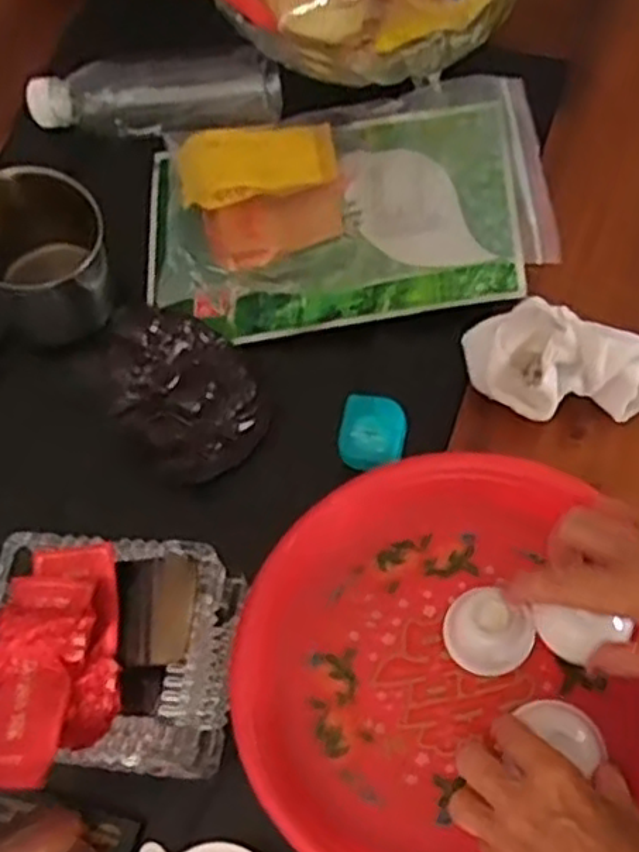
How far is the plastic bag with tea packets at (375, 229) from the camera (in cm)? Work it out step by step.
Endpoints: (149, 249), (547, 184)
Real size ≈ 28.1 cm
Size in the image = √((547 − 149)² + (249 − 184)²) = 403 px
Focal length ≈ 850 px
Distance = focal length × real size / size in the image = 850 × 28.1 / 403 = 59.3 cm
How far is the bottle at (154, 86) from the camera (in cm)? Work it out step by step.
Endpoints: (25, 106), (281, 81)
Real size ≈ 19.1 cm
Size in the image = √((281 − 25)² + (106 − 81)²) = 257 px
Distance = focal length × real size / size in the image = 850 × 19.1 / 257 = 63.2 cm
